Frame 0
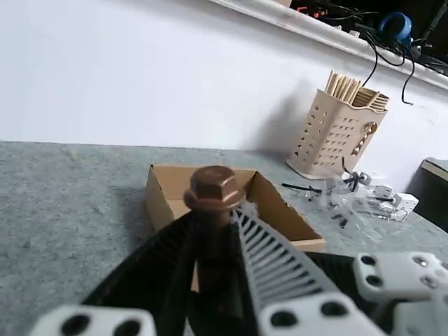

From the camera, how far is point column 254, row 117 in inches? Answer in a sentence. From the look of it, point column 254, row 117 is 27.3 inches from the camera.
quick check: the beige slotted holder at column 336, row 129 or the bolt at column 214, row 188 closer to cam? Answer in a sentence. Between the beige slotted holder at column 336, row 129 and the bolt at column 214, row 188, the one that comes first in depth is the bolt.
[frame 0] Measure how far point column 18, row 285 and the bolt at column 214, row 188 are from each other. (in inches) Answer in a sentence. The straight-line distance between point column 18, row 285 and the bolt at column 214, row 188 is 10.9 inches.
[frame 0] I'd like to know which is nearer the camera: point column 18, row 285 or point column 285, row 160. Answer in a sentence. Depth-wise, of point column 18, row 285 and point column 285, row 160, the nearer is point column 18, row 285.
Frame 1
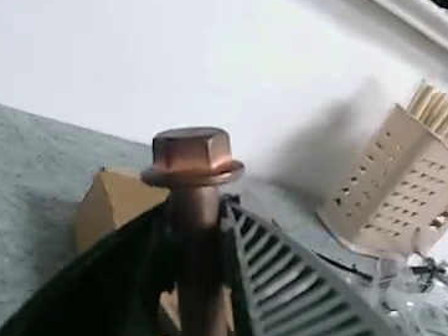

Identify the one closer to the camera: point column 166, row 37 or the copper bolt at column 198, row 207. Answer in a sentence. Of the copper bolt at column 198, row 207 and point column 166, row 37, the one nearer the lens is the copper bolt at column 198, row 207.
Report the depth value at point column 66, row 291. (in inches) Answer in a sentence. The distance between the lens and point column 66, row 291 is 4.0 inches.
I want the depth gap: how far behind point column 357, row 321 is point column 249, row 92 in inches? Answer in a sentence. Seen from the camera, point column 249, row 92 lies further off than point column 357, row 321 by about 19.8 inches.
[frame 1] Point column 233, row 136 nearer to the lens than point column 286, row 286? no
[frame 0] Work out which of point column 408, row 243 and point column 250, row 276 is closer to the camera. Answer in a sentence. Of point column 408, row 243 and point column 250, row 276, the lower depth value goes to point column 250, row 276.
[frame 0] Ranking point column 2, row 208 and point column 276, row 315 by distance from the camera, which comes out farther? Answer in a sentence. Between point column 2, row 208 and point column 276, row 315, the object deeper in the scene is point column 2, row 208.
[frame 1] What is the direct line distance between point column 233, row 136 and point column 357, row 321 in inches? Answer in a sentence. Taking depth into account, point column 233, row 136 and point column 357, row 321 are 20.9 inches apart.
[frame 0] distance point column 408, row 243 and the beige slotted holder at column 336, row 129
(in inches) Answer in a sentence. The distance separating point column 408, row 243 and the beige slotted holder at column 336, row 129 is roughly 10.2 inches.
